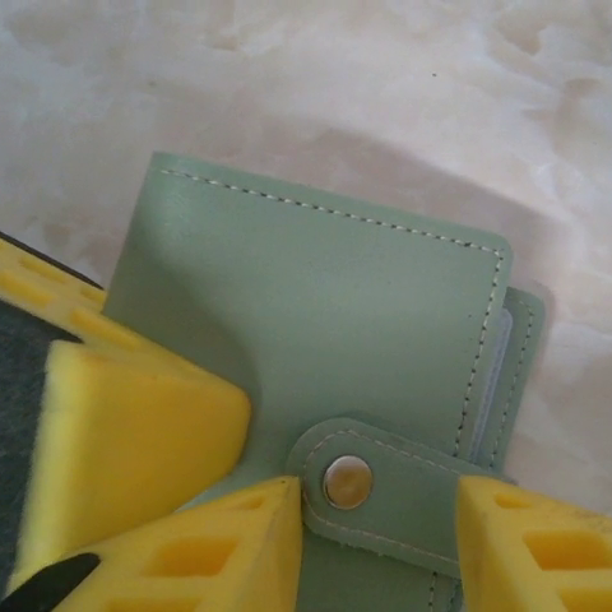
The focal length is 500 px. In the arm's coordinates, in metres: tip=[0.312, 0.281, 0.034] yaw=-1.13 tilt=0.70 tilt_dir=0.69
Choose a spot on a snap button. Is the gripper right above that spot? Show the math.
Snap button: pixel (348, 477)
Spot straight below the gripper: (382, 500)
Offset right in the image ≈ -0.004 m
Offset up in the image ≈ 0.005 m
Image right, in the arm's axes = (cos(yaw), sin(yaw)) = (cos(-1.13), sin(-1.13)) = (0.427, -0.904)
Image up, in the arm's axes = (-sin(yaw), cos(yaw)) = (0.904, 0.427)
Move = offset right * image right + offset up * image up = -0.004 * (0.427, -0.904) + 0.005 * (0.904, 0.427) = (0.003, 0.006) m
New position = tip + move = (0.312, 0.281) + (0.003, 0.006) = (0.315, 0.287) m
Distance to move = sqrt(0.003^2 + 0.006^2) = 0.007 m
Lined up (within 0.02 m)? 0.007 < 0.02, so yes
